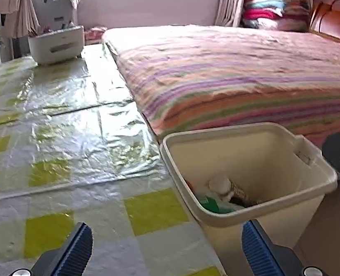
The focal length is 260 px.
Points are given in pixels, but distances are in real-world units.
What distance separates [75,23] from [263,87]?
2096mm

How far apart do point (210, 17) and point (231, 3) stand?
0.345m

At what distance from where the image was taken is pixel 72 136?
387mm

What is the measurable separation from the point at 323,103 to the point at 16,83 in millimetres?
903

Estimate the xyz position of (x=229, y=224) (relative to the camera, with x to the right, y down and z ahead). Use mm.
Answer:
(60, 86, 240)

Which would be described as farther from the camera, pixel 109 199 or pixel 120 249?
pixel 109 199

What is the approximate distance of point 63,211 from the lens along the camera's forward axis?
0.247 m

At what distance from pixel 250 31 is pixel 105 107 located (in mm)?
1579

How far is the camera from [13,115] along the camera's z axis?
18.35 inches

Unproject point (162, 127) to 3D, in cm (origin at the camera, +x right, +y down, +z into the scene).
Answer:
(-1.3, -2.0, 47.5)

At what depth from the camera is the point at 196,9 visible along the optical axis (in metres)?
2.796

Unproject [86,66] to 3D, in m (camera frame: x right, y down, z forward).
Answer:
(-0.266, -0.233, 0.762)

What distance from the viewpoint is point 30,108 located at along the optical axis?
1.616ft

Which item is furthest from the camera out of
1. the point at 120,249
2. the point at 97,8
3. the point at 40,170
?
the point at 97,8

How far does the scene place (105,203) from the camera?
26.0 cm

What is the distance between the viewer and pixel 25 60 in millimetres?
952

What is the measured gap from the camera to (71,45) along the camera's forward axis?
2.712 feet

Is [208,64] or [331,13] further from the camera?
[331,13]

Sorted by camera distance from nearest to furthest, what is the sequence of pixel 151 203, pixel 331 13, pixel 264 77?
pixel 151 203 < pixel 264 77 < pixel 331 13

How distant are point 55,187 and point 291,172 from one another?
0.349 m

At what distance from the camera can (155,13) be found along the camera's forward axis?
2679 mm

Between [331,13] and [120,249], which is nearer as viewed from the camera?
[120,249]

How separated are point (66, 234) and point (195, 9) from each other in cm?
308.3
